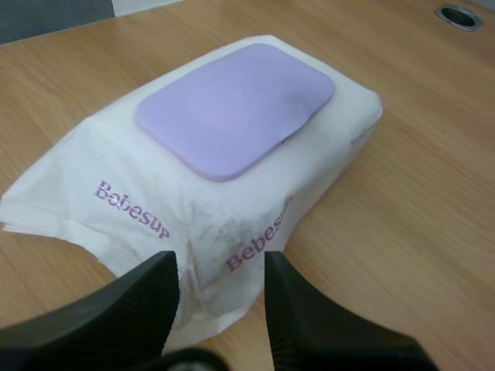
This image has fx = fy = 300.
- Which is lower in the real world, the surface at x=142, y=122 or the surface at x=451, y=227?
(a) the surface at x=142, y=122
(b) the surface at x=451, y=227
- b
